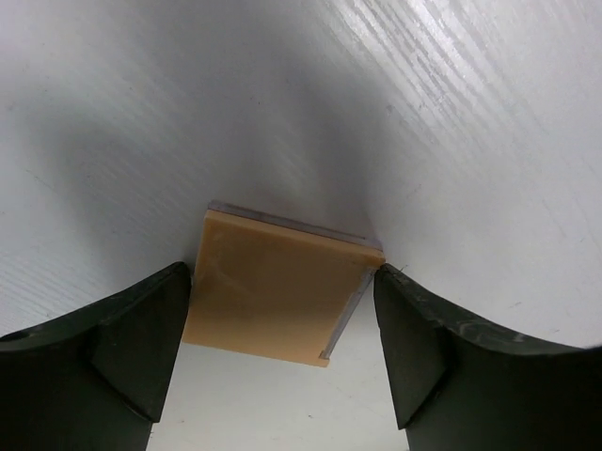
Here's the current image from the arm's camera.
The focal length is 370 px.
The image puts the tan flat palette at (x=277, y=287) at a depth of 0.140 metres.
Of pixel (x=463, y=233) and pixel (x=241, y=24), the more distant from the viewpoint is pixel (x=463, y=233).
The camera sees pixel (x=471, y=213) at a depth of 0.134 metres.
Seen from the camera, of pixel (x=126, y=428) and pixel (x=197, y=161) the further one is pixel (x=197, y=161).
Relative to the camera, pixel (x=80, y=36) sits at a depth of 0.101 metres.
Pixel (x=551, y=124) is at a depth of 0.115 metres.
The vector from pixel (x=241, y=24) to pixel (x=126, y=428) has a length of 0.110 metres.
